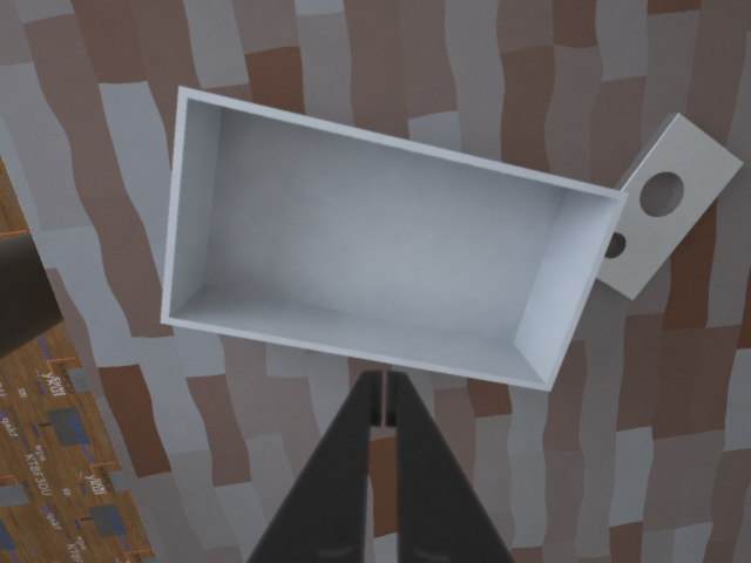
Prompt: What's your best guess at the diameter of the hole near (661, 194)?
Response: 2.6 centimeters

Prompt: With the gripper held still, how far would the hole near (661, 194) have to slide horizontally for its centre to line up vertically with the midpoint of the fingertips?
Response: 17.5 centimeters

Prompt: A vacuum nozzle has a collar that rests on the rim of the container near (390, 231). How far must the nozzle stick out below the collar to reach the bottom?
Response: 5.0 centimeters

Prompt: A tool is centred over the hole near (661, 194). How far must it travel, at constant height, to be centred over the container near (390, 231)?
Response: 16.4 centimeters

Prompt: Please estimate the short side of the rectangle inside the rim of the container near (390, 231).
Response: 10.2 centimeters

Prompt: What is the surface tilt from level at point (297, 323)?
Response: 90 deg

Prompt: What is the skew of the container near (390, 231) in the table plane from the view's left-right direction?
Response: 13 deg

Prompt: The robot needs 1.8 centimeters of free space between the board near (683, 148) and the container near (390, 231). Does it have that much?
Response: no

